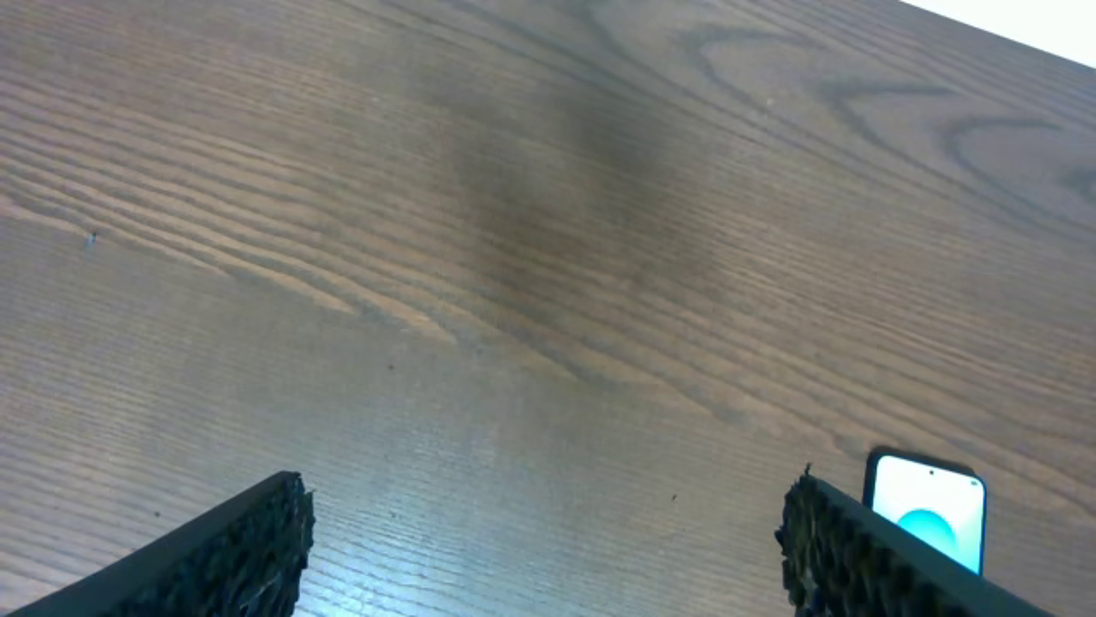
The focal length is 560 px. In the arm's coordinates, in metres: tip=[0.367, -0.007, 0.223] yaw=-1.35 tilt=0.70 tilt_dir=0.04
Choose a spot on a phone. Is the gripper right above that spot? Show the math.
Phone: at (922, 491)
Spot straight below the gripper: (487, 460)
Gap right in the picture: about 0.266 m
Gap up in the picture: about -0.017 m
Picture right, in the arm's axes = (cos(yaw), sin(yaw)) = (cos(-1.35), sin(-1.35)) = (0.219, -0.976)
Picture up, in the arm's axes = (-sin(yaw), cos(yaw)) = (0.976, 0.219)
Move = gap right * picture right + gap up * picture up = 0.266 * (0.219, -0.976) + (-0.017) * (0.976, 0.219) = (0.042, -0.263) m
Goal = tip + move = (0.367, -0.007) + (0.042, -0.263) = (0.409, -0.270) m
Distance to move = sqrt(0.042^2 + (-0.263)^2) = 0.266 m
Lined up (within 0.02 m)? 0.266 >= 0.02, so no
